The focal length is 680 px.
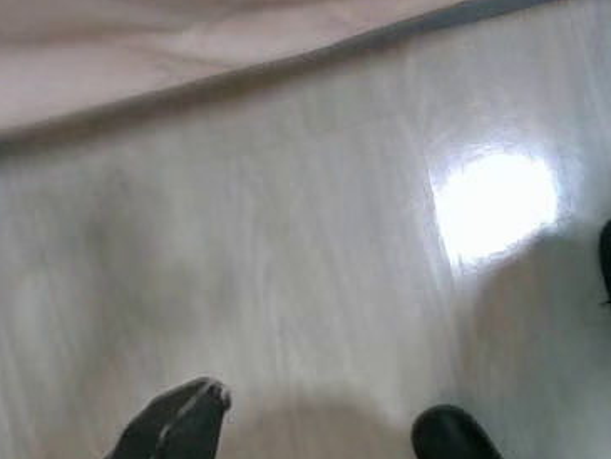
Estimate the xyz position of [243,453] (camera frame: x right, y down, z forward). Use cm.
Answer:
(-5.8, 21.0, 63.3)

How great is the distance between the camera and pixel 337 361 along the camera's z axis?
0.624 meters

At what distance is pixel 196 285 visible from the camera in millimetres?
630

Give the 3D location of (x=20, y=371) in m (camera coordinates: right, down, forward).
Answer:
(-0.258, 0.130, 0.641)

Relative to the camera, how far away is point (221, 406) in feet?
0.363

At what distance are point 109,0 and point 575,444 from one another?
54.0 cm

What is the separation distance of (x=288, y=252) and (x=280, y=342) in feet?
0.273

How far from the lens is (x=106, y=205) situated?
63.4 cm

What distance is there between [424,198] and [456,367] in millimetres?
160

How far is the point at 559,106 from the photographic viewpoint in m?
0.618

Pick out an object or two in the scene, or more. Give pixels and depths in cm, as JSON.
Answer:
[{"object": "floor", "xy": [253, 255], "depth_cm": 62.8}]

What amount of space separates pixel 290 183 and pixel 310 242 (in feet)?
0.182

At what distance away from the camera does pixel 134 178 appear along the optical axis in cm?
63.2

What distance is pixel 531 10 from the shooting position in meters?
0.620

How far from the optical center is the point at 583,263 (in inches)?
23.99
